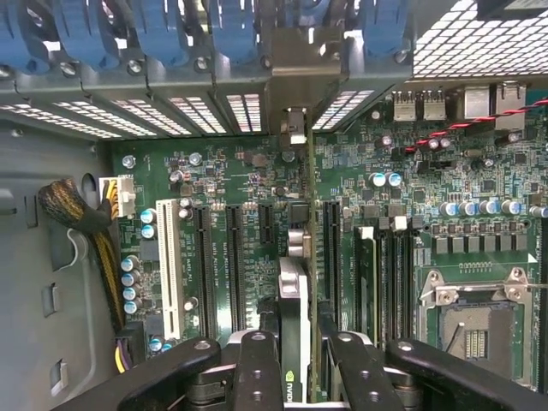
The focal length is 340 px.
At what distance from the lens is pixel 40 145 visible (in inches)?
6.02

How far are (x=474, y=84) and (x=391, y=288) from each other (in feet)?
0.42

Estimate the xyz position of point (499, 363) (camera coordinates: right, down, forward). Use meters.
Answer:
(0.151, 0.103, 0.222)

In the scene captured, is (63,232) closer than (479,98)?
Yes

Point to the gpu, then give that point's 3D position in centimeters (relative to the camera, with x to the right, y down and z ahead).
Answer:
(293, 295), at (0.8, 3.4, 13.3)

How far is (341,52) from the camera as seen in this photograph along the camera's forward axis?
10.0 cm

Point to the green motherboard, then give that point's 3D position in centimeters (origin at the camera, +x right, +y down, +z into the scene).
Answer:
[231,171], at (-2.6, -2.4, 21.2)

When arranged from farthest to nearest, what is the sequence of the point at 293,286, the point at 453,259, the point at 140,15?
the point at 453,259 → the point at 293,286 → the point at 140,15

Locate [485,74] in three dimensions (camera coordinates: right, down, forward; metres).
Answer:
(0.110, -0.070, 0.172)

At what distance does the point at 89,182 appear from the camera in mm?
197

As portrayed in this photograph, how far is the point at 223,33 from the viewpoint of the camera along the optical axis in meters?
0.09

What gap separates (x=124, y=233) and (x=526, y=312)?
10.50 inches

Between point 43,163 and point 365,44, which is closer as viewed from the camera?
point 365,44

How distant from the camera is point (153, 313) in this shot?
216 millimetres

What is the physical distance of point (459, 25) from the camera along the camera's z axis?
0.375 feet

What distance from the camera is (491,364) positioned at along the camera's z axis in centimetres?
22.2

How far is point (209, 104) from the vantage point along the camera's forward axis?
128 millimetres

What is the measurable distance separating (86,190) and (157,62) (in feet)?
0.40
